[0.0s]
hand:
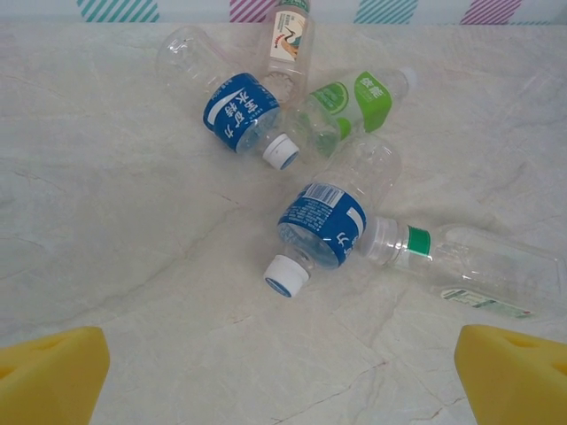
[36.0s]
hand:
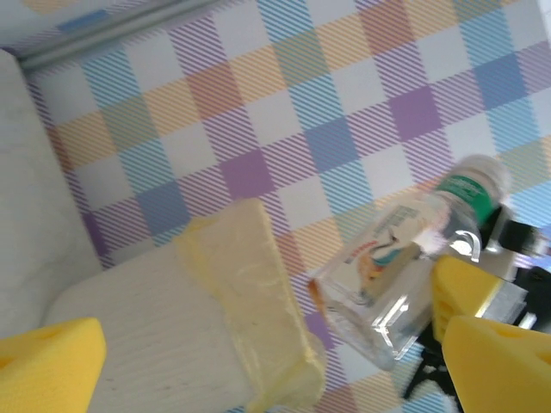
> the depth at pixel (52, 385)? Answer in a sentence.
The depth of pixel (52, 385) is 72 mm.
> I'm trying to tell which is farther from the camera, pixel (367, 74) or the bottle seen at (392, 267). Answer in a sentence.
Seen from the camera, of pixel (367, 74) and the bottle seen at (392, 267) the further one is pixel (367, 74).
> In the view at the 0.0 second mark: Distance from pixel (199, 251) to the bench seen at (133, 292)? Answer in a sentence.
The Euclidean distance from the bench seen at (133, 292) to pixel (199, 251) measures 63 mm.
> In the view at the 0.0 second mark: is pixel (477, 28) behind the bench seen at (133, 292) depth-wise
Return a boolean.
True
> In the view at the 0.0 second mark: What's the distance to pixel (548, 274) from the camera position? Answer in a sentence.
Pixel (548, 274) sits 283 mm from the camera.
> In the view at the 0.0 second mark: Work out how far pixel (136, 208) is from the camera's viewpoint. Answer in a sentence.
The z-distance from the camera to pixel (136, 208) is 317 mm.
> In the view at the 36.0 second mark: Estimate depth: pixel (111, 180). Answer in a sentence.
From the lens, pixel (111, 180) is about 652 mm away.
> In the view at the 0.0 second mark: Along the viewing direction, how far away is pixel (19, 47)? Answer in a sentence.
The estimated depth of pixel (19, 47) from the camera is 380 mm.
